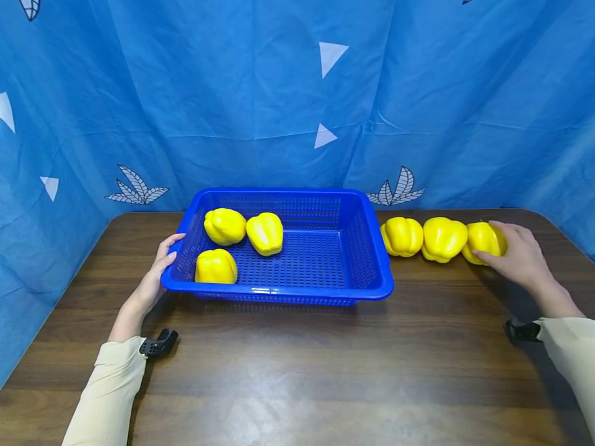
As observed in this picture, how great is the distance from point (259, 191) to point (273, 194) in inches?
1.77

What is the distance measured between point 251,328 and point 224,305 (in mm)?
68

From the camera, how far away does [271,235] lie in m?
0.545

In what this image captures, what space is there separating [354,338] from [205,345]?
238 mm

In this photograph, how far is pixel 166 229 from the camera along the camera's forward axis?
2.031 ft

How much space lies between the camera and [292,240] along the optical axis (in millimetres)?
606

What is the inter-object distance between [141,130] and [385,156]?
18.61 inches

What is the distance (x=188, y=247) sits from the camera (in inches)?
19.20

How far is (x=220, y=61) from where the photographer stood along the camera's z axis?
413 mm

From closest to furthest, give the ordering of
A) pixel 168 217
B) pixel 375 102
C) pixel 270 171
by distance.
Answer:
pixel 375 102
pixel 270 171
pixel 168 217

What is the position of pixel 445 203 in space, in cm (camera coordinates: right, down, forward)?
(33.9, -4.9, 70.8)

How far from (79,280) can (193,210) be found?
281mm

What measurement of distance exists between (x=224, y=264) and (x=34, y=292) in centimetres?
32.0

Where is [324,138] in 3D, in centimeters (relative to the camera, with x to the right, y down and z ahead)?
(5.0, -18.1, 55.9)

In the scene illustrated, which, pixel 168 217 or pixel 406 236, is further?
pixel 168 217

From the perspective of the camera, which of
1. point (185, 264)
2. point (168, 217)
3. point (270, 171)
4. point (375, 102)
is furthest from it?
point (168, 217)

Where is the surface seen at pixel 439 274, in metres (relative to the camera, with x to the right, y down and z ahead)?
(0.263, 0.108, 0.572)

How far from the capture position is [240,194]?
0.612 m

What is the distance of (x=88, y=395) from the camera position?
324 millimetres

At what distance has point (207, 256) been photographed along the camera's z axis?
472 millimetres

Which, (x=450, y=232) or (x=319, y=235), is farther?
(x=319, y=235)

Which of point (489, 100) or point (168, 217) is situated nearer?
point (489, 100)

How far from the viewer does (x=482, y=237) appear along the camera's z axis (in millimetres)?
564
